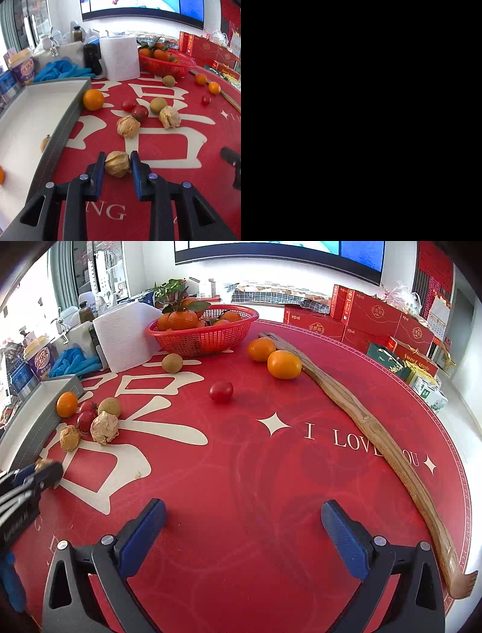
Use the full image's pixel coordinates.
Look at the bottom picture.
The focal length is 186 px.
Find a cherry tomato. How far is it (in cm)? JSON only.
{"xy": [221, 391], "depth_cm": 16.1}
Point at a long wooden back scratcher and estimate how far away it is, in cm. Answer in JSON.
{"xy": [377, 434], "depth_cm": 14.1}
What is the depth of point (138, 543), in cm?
7.0
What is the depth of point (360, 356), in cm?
26.7
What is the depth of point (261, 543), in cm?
10.0
